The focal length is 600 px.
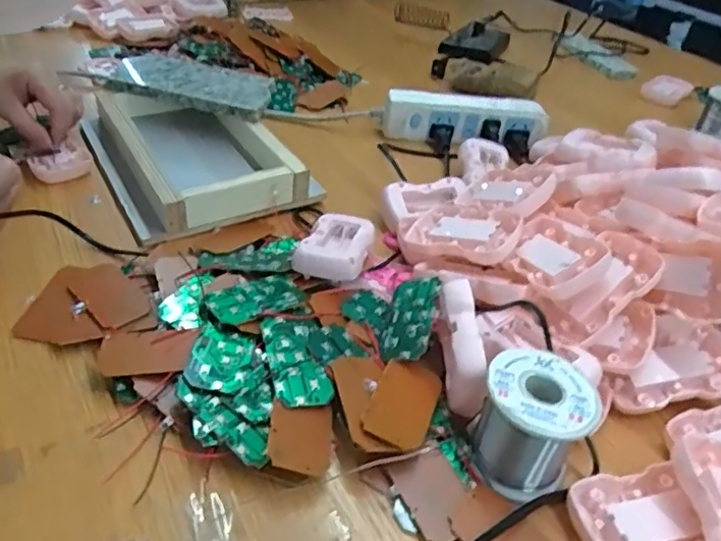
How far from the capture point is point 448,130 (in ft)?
2.335

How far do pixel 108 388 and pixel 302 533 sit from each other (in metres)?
0.153

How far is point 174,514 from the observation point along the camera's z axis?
323 millimetres

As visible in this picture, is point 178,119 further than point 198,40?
No

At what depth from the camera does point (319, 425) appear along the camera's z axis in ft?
1.186

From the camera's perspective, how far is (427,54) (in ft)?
3.472

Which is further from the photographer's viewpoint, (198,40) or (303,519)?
(198,40)

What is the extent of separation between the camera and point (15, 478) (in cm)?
33.2

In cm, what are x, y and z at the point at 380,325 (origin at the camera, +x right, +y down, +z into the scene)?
(1.4, 4.0, 43.9)

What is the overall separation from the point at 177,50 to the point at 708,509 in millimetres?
782

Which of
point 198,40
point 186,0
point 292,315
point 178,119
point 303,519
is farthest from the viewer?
point 186,0

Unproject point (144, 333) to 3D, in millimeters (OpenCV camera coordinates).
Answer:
(-146, 43, 400)

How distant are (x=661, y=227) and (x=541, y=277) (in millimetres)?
92

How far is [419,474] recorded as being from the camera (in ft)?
1.174

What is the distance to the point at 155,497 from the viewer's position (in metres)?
0.328

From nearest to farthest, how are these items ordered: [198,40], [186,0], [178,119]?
[178,119]
[198,40]
[186,0]

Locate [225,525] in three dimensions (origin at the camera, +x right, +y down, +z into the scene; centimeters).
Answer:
(-7.1, 13.3, 31.5)

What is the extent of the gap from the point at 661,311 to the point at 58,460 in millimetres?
398

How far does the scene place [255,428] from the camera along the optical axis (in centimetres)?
35.6

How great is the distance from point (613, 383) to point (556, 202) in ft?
0.506

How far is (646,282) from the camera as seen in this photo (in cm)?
41.5

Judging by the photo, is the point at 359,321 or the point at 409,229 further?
the point at 409,229
